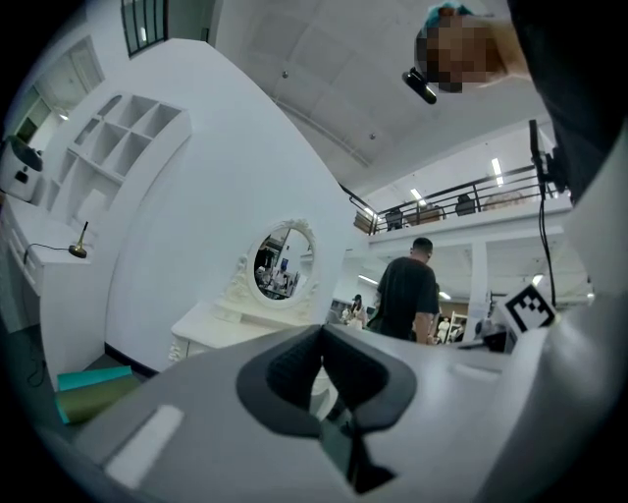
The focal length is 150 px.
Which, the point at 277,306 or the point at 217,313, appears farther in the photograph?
the point at 277,306

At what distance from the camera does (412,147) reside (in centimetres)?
344.1

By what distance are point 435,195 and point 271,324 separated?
385.0 cm

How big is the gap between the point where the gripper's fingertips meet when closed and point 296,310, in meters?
1.070

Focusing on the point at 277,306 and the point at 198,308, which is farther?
the point at 277,306

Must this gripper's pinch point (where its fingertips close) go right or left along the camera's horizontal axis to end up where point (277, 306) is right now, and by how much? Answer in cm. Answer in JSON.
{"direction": "left", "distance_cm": 29.3}

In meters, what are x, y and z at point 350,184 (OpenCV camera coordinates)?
(1.416, -2.743, 5.728)

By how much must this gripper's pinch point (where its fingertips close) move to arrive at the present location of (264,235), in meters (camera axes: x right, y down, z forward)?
(-0.381, -0.163, 0.913)

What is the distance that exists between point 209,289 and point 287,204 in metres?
0.831

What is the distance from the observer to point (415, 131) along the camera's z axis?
3.298 meters

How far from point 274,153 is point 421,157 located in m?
4.299

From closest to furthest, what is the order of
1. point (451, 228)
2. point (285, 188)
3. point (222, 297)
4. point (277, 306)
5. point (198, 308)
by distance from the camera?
point (198, 308) < point (222, 297) < point (277, 306) < point (285, 188) < point (451, 228)

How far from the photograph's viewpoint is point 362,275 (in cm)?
555.8

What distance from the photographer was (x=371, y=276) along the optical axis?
18.708 feet

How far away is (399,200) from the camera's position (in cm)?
567.6

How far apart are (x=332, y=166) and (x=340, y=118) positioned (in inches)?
77.93

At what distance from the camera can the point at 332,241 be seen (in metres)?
1.316

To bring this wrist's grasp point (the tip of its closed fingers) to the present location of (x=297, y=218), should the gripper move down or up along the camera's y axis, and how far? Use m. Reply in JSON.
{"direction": "up", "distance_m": 0.301}

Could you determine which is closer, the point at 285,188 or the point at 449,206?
the point at 285,188

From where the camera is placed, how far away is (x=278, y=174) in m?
1.117

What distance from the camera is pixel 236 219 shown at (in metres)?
0.948

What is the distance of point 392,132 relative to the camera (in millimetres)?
3588

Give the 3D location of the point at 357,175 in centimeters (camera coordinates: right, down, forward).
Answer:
(165.6, -303.0, 547.1)

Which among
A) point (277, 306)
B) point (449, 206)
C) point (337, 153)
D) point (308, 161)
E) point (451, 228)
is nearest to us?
point (277, 306)

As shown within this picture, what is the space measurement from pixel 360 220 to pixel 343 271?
1.801 meters

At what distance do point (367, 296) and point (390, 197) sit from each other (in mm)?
4252

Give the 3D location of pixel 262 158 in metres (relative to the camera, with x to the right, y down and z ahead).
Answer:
(-0.442, -0.754, 1.060)
